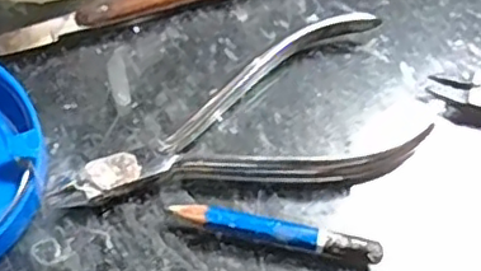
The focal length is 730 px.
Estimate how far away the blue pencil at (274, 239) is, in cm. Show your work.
Opposite edges: (166, 209), (382, 258)
Physical span across the view ≈ 6.9 cm
Span in pixels = √((382 − 166)² + (258 − 209)²) = 221 px
Distance from the camera = focal length × physical span / span in pixels = 730 × 6.9 / 221 = 22.8 cm
